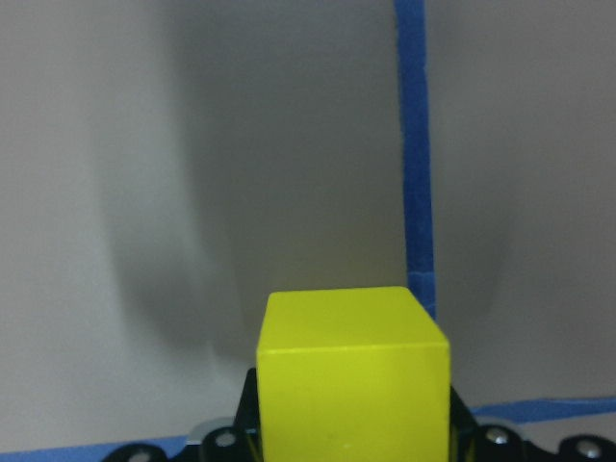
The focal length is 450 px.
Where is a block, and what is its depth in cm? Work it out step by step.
Position in the image: (353, 360)
Opposite edges: (257, 374), (449, 374)
Size in the image = 449 - 257 = 192 px
Real size ≈ 4.9 cm
Depth = focal length × real size / size in the image = 450 × 4.9 / 192 = 11.5 cm
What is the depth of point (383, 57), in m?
0.150
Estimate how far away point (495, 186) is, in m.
0.159
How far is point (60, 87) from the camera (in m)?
0.147
